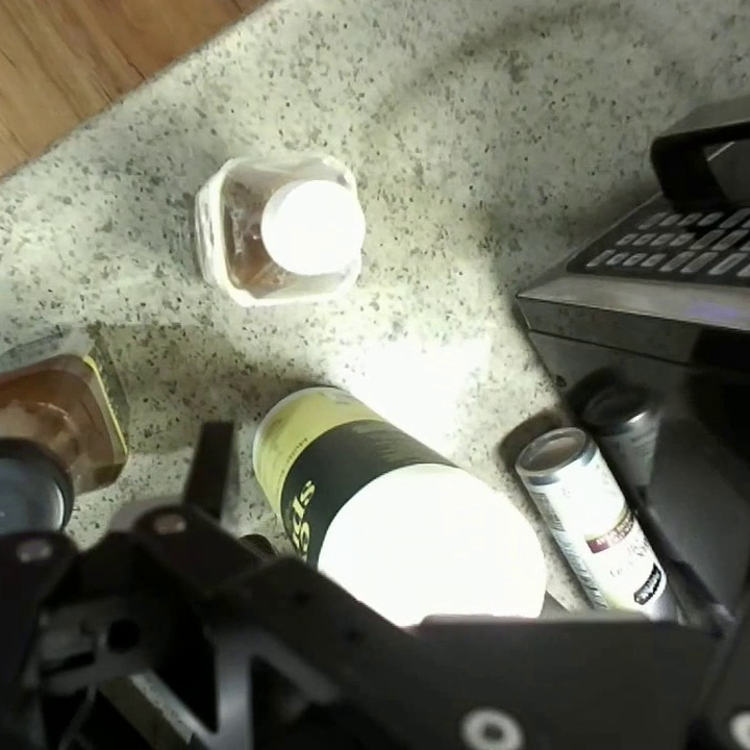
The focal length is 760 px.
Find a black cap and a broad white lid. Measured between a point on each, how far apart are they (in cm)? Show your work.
Black cap: pixel (8, 493), depth ≈ 24.0 cm
Broad white lid: pixel (315, 225), depth ≈ 24.7 cm
Offset across the image ≈ 12.9 cm
Depth offset = 24.7 − 24.0 = 0.7 cm
Straight-line distance = √(offset across the image² + depth offset²) = √(12.9² + 0.7²) = 12.9 cm
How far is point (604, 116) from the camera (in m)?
0.50
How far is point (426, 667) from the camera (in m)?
0.08
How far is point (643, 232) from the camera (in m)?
0.42
